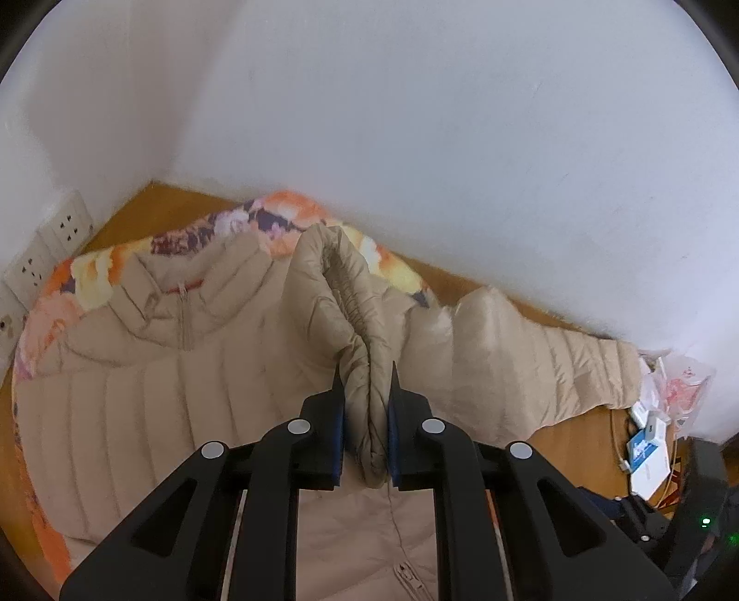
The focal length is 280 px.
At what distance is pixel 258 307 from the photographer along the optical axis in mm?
249

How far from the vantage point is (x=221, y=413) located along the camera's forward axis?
0.616ft

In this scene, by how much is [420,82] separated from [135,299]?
0.346m

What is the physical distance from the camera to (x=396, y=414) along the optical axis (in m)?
0.082

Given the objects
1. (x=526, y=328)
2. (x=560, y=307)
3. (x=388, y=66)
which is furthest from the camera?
(x=560, y=307)

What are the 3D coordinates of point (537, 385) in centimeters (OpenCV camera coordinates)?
(19.2, 9.0, 27.0)

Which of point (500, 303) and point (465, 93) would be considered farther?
point (500, 303)

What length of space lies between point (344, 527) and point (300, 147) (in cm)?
37.3

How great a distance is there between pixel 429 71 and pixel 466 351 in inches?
10.21

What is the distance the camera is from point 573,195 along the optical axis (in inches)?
9.03

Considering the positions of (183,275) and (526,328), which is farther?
(526,328)

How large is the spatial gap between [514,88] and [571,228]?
17.3 cm

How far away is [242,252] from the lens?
0.261 meters

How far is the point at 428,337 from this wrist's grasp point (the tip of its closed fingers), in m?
0.133

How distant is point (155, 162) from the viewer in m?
0.338

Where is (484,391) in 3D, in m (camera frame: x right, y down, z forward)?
(0.100, 0.073, 0.219)

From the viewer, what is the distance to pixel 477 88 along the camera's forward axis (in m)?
0.187

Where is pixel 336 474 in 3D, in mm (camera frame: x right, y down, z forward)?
(-8, 42, 62)

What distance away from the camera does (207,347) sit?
0.731ft

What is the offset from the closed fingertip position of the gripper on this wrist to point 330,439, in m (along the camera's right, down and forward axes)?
(-0.010, 0.003, -0.058)

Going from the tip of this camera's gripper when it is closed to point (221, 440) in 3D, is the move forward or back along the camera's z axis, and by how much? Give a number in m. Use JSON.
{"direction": "forward", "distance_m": 0.046}

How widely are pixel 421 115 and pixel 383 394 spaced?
256mm

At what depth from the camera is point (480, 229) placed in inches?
12.11

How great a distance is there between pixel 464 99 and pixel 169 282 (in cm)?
34.4

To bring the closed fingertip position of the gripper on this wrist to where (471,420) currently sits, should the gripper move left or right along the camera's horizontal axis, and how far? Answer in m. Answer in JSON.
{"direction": "right", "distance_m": 0.087}

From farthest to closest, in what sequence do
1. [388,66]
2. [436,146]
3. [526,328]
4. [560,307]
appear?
1. [560,307]
2. [526,328]
3. [436,146]
4. [388,66]

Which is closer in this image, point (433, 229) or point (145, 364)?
point (145, 364)
